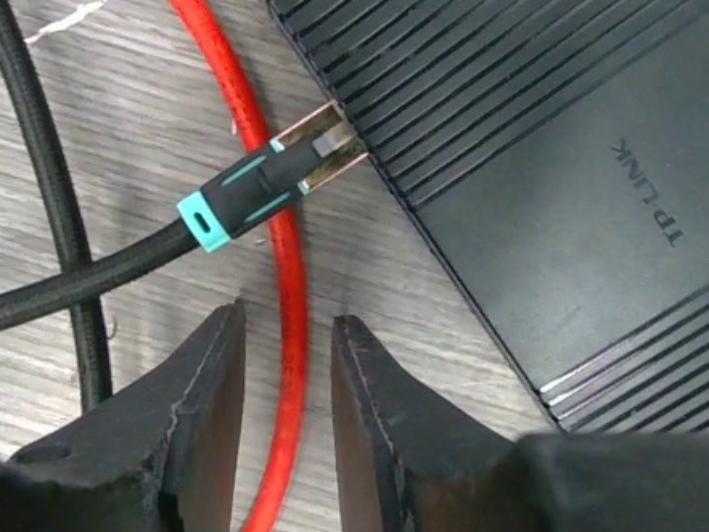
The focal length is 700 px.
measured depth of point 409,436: 8.3 cm
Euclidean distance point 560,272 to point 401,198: 3.0 cm
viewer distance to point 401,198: 11.8 cm
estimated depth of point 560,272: 12.1 cm
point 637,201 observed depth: 12.0 cm
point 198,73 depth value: 14.0 cm
